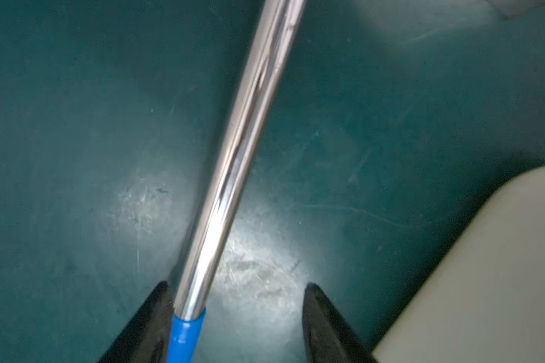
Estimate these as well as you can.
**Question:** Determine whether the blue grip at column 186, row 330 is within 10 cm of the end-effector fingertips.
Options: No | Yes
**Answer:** Yes

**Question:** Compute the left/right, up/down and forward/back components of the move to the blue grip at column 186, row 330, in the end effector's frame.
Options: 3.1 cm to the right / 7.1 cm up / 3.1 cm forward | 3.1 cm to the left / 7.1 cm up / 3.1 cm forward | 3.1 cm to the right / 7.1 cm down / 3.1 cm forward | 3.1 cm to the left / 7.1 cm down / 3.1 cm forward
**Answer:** 3.1 cm to the left / 7.1 cm down / 3.1 cm forward

